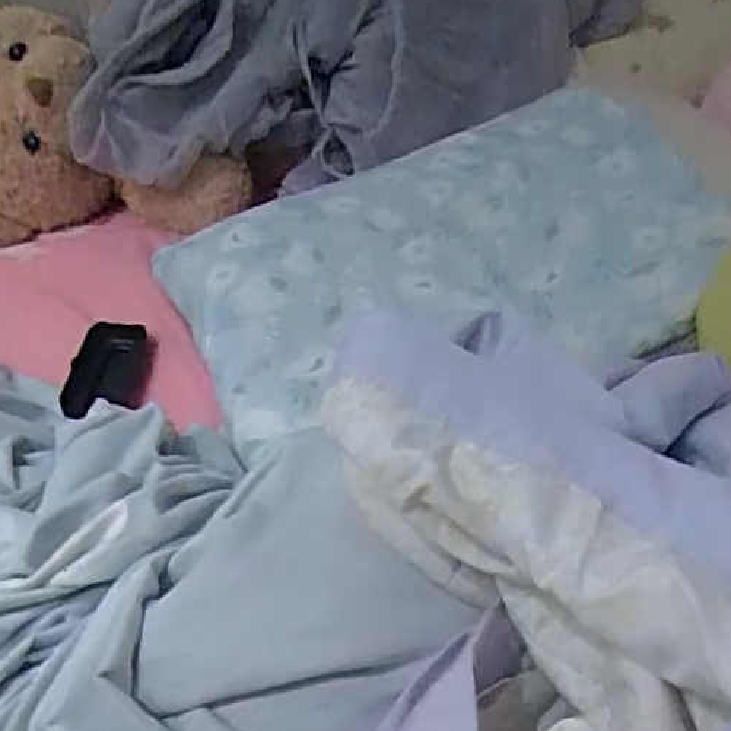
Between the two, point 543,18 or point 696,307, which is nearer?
point 696,307

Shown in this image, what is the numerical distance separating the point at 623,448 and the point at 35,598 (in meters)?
0.316

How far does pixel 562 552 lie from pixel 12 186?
802mm

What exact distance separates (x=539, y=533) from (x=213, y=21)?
70.3 cm

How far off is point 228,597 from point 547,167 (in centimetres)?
47.3

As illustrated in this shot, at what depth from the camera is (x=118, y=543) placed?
464 mm

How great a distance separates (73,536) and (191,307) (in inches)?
10.88

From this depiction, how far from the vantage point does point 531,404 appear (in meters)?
0.415

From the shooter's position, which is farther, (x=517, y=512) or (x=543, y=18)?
(x=543, y=18)

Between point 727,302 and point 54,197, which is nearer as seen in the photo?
point 727,302

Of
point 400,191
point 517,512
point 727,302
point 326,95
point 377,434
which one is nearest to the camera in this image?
point 517,512

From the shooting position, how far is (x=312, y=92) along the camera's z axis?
33.75 inches

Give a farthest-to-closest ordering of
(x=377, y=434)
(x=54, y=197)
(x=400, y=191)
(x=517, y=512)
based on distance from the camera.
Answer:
(x=54, y=197) → (x=400, y=191) → (x=377, y=434) → (x=517, y=512)

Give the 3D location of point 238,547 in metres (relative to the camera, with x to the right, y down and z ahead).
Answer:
(-0.063, 0.092, 0.426)

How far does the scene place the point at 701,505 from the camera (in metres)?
0.359

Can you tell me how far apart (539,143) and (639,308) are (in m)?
0.203

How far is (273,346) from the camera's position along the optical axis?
612mm

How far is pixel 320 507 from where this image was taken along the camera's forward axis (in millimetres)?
429

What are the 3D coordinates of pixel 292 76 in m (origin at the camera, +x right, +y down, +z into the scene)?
(-0.070, -0.282, 0.832)

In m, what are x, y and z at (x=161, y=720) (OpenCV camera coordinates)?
(-0.091, 0.159, 0.382)

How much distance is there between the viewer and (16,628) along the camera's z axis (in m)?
0.454

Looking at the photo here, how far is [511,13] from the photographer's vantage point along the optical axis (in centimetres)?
90.2

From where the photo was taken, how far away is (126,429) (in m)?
0.589
